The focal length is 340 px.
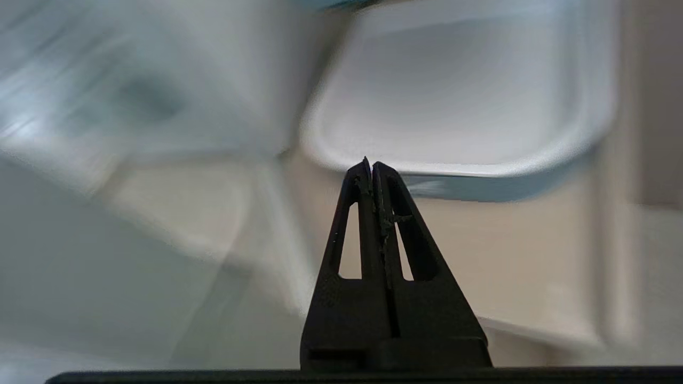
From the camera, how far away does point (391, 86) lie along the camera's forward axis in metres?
0.555

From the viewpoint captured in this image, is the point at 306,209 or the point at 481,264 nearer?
the point at 481,264

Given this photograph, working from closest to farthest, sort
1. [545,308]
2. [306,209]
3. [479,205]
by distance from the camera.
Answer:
1. [545,308]
2. [479,205]
3. [306,209]

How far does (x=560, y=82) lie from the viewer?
0.429m

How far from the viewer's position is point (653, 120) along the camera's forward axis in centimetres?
36.9

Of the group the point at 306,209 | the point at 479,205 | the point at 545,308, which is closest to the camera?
the point at 545,308

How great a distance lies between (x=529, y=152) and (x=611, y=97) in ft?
0.291

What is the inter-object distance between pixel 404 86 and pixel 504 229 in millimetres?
279

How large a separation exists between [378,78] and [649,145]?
366mm

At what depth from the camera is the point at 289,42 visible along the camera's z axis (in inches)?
22.90

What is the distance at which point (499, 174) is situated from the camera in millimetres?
344

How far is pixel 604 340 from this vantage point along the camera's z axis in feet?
0.919

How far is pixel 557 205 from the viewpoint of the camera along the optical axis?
0.358 m

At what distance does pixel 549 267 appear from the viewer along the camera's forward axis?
0.330 metres

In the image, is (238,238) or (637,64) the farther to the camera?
(238,238)

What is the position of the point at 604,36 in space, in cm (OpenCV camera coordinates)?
(28.8, -17.1, 38.4)

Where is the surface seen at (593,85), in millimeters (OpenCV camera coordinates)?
(253, -107, 352)

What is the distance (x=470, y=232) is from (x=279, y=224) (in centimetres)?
26.3

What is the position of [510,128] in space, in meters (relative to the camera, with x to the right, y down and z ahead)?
(0.204, -0.077, 0.426)

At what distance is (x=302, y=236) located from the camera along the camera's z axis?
18.73 inches

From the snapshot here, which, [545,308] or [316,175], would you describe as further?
[316,175]

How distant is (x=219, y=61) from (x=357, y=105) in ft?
0.693

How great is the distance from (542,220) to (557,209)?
0.062ft
